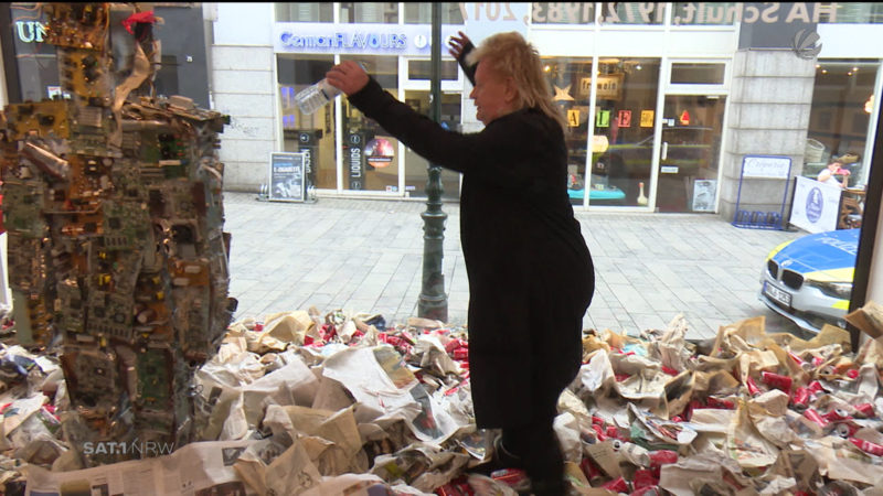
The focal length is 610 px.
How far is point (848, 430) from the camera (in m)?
2.838
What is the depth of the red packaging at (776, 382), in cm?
325.8
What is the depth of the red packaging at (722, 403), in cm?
309.2
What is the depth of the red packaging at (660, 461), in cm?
250.2
